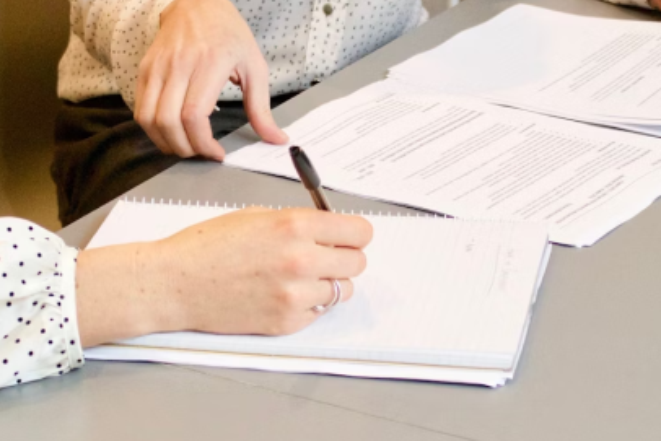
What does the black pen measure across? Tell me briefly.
Approximately 0.9 cm.

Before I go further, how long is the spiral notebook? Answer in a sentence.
That's around 23.3 cm.

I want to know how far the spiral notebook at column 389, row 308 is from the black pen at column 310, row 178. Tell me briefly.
Somewhere around 8.6 cm.

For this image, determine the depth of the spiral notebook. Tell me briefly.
Approximately 90.6 cm.

